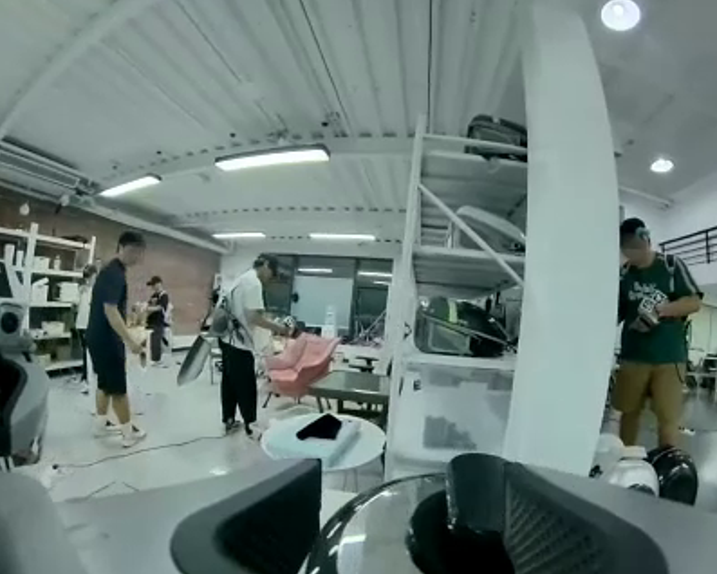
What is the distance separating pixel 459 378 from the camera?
1.046m

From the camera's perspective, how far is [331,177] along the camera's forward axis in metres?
3.756

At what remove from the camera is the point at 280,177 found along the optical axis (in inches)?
153.55

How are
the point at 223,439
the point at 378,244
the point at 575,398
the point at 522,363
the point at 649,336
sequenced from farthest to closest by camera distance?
the point at 378,244
the point at 223,439
the point at 649,336
the point at 522,363
the point at 575,398

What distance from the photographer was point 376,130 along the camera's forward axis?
258.8 centimetres

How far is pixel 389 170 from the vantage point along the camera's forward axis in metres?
3.344

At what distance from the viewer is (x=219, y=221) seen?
5602mm

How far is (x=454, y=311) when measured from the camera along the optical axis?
1040 millimetres

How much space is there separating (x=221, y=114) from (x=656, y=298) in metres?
3.749

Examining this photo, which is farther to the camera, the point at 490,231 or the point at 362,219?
the point at 362,219

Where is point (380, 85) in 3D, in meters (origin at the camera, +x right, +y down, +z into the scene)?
(0.110, -1.598, 1.986)

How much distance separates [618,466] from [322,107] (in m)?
3.131

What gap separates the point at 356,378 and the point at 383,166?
98.25 inches

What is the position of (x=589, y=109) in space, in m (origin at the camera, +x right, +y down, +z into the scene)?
(0.789, -0.702, 0.715)

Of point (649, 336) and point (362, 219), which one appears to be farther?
point (362, 219)

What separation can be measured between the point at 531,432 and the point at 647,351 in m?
1.176

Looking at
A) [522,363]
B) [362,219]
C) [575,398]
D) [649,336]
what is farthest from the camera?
[362,219]

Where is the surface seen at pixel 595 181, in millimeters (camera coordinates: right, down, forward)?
(748, -388, 686)

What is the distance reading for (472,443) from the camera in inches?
38.44

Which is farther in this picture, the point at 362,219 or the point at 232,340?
the point at 362,219

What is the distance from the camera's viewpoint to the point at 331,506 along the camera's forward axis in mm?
467

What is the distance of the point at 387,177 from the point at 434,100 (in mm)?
1530

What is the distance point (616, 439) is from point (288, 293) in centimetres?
601.7
